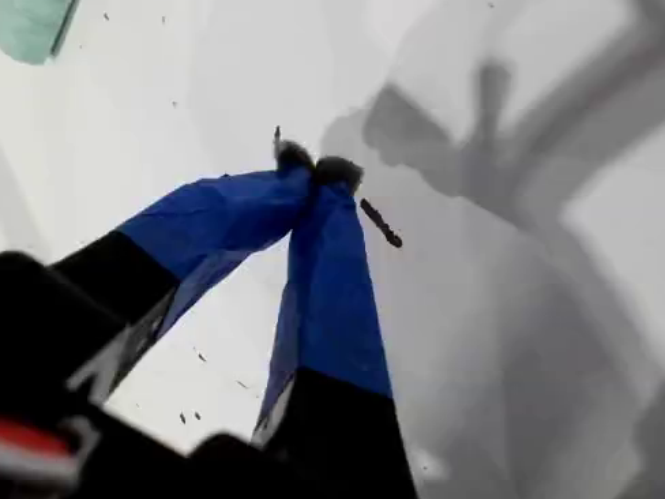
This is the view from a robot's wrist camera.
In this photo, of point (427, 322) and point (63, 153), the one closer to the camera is point (427, 322).
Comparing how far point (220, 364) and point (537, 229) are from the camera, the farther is point (220, 364).
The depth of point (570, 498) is 17.3 cm.
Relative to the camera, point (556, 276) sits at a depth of 16.6 cm.
